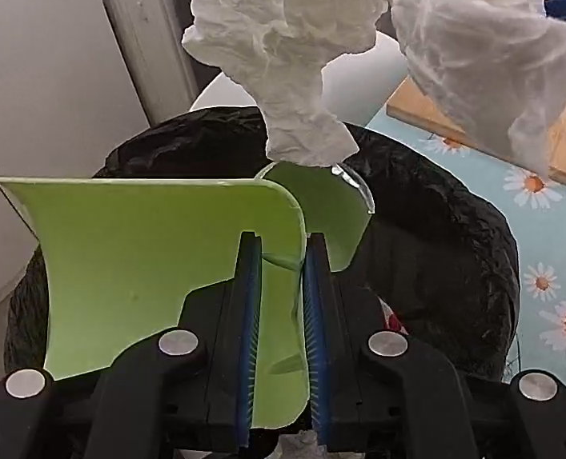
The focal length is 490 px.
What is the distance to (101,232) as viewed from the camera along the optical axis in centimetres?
13.1

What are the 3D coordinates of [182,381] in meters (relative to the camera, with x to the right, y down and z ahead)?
(-0.017, 0.026, 0.081)

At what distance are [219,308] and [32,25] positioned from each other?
119.3 centimetres

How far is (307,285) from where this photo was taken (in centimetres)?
10.6

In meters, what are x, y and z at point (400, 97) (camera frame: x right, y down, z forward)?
(0.134, -0.147, 0.534)

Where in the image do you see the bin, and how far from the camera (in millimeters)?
[455,237], 251 millimeters

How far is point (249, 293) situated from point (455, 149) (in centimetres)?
45.3

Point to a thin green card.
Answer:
(151,269)

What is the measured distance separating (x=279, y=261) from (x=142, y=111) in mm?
1417

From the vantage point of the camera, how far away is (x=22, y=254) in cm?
131.6

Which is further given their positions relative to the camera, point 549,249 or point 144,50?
point 144,50

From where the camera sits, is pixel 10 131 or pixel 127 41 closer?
pixel 10 131

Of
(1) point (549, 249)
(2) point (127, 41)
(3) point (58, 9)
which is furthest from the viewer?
(2) point (127, 41)

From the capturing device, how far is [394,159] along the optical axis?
0.880 feet

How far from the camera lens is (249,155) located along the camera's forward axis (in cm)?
31.0

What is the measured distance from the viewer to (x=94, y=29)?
115.8 centimetres

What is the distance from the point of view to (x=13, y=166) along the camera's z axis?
3.795ft

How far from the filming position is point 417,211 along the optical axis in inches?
10.98
